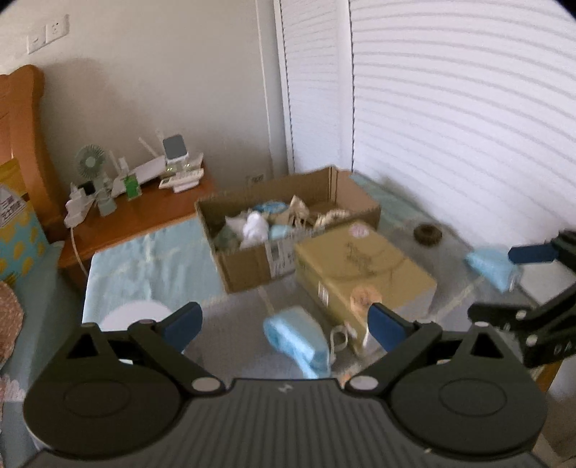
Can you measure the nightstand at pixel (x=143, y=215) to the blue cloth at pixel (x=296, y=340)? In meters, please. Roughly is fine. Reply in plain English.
Straight-line distance, the nightstand at pixel (x=143, y=215) to the blue cloth at pixel (x=296, y=340): 0.56 metres.
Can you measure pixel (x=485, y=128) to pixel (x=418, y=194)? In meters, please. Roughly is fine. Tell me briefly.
Straight-line distance, pixel (x=485, y=128) to pixel (x=418, y=194): 0.19 metres.
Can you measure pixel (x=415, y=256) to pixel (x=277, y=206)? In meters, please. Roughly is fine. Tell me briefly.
Straight-line distance, pixel (x=415, y=256) to pixel (x=277, y=206): 0.21 metres.
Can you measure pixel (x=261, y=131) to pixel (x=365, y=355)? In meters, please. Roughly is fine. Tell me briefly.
Straight-line distance, pixel (x=261, y=131) to pixel (x=365, y=355): 0.92 metres.
